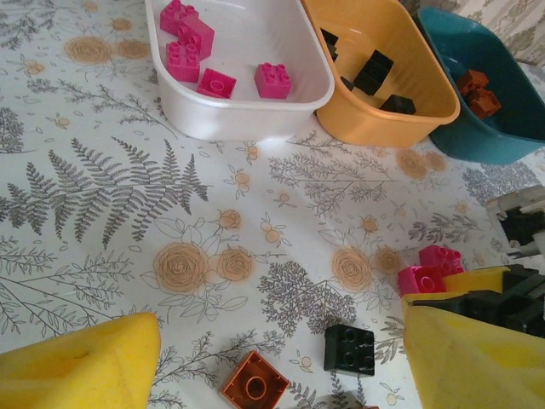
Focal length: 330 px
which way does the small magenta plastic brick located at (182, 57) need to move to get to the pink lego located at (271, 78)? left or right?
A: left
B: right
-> B
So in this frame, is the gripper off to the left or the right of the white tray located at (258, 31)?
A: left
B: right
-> B
